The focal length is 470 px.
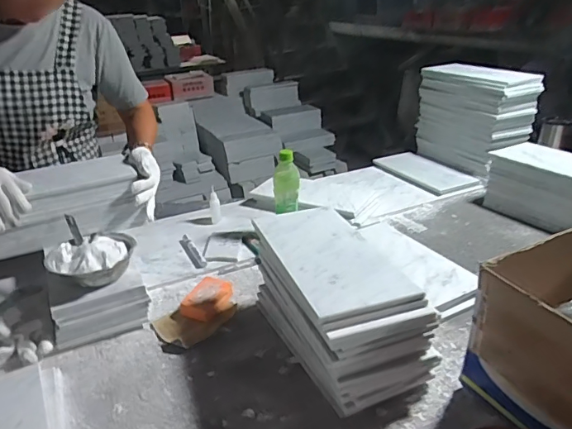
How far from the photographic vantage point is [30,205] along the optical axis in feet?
2.913

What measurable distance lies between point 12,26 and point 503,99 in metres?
1.249

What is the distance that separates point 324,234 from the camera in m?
0.785

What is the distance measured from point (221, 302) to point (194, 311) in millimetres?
53

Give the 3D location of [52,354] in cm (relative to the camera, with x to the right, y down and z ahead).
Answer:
(-38.3, 22.9, 76.7)

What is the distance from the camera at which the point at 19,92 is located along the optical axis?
3.367 feet

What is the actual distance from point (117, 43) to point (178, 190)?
1.159m

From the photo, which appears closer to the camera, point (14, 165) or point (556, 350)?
point (556, 350)

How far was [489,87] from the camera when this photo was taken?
1376mm

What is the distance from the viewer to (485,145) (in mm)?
1399

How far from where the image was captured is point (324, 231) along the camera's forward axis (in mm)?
793

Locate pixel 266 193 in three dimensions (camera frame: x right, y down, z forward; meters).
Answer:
(-0.055, -0.058, 1.326)

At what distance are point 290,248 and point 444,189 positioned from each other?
0.759 metres

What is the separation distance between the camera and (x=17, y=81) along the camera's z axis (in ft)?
3.331

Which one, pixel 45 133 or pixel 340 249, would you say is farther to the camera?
pixel 45 133

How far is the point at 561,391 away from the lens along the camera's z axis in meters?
0.525

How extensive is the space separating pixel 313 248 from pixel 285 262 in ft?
0.212

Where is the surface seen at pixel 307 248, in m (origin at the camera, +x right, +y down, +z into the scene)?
(0.034, 0.053, 0.742)

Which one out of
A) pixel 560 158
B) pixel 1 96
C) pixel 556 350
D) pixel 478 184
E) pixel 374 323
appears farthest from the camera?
pixel 478 184

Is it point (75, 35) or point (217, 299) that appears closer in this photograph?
point (217, 299)

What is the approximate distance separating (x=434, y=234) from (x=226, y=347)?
0.602 metres

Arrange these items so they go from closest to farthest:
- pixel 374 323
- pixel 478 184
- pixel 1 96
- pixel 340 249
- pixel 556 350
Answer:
1. pixel 556 350
2. pixel 374 323
3. pixel 340 249
4. pixel 1 96
5. pixel 478 184

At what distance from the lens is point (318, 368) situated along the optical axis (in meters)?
0.676
